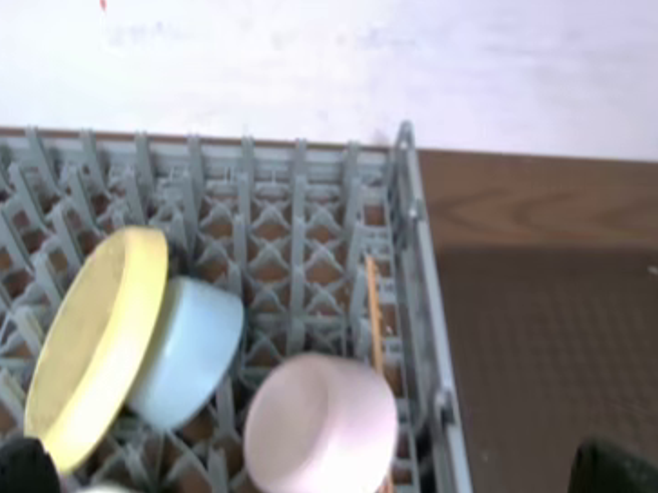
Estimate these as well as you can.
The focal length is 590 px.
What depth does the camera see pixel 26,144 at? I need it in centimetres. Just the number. 61
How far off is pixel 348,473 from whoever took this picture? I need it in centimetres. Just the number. 37
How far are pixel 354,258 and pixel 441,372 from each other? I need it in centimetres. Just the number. 16
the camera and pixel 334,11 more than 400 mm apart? Yes.
